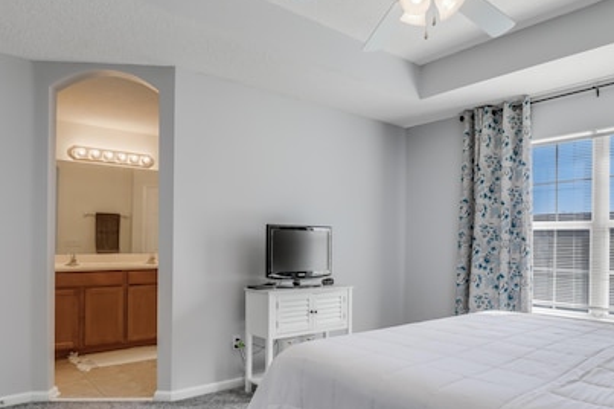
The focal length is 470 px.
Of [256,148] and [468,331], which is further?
[256,148]

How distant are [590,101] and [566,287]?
1.48 m

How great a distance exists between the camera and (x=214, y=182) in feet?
11.5

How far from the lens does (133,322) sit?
4640 mm

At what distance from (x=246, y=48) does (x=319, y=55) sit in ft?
1.87

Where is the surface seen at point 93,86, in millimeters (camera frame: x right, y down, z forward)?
(-1915, -1046, 4210)

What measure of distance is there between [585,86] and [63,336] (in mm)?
4943

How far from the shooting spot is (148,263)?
211 inches

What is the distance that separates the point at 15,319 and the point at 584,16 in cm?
420

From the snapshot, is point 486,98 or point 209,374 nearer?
point 209,374

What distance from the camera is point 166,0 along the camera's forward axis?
2560mm

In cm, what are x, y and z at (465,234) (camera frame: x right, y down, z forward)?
(145, 28, 432)

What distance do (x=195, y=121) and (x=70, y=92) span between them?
67.9 inches

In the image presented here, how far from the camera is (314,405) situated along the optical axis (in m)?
1.65

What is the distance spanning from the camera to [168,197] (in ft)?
10.9

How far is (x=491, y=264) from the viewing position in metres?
4.14

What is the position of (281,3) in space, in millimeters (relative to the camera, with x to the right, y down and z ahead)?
(-170, -1257, 3059)

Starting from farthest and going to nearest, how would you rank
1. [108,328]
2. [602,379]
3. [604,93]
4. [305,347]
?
[108,328] → [604,93] → [305,347] → [602,379]

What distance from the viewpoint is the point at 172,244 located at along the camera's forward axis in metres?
3.27

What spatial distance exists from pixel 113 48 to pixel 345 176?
2257 mm

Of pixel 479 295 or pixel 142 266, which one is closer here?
pixel 479 295

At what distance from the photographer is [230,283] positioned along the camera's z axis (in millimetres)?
3582

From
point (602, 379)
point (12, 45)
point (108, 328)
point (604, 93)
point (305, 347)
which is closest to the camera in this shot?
point (602, 379)
